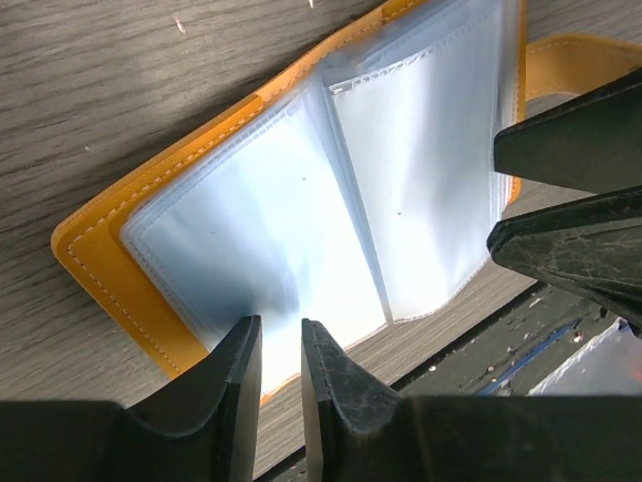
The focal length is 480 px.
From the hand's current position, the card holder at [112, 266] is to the left.
